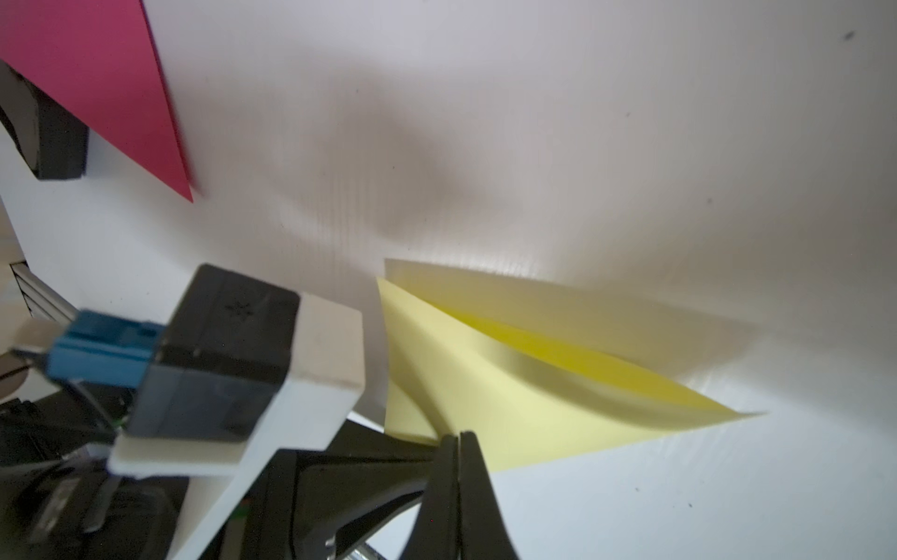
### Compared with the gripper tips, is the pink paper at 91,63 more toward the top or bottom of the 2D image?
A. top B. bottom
A.

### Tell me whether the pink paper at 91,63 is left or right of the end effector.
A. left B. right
A.

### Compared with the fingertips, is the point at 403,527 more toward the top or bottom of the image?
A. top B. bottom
B.

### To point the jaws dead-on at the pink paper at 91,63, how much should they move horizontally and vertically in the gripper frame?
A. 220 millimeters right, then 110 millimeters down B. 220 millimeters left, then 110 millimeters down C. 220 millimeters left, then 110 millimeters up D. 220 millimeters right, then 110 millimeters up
C.

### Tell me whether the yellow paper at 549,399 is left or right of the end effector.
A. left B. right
B.

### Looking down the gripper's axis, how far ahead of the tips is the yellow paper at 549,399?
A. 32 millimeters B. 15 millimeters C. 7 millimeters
A.

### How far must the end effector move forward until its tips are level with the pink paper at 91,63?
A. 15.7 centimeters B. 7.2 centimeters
A.

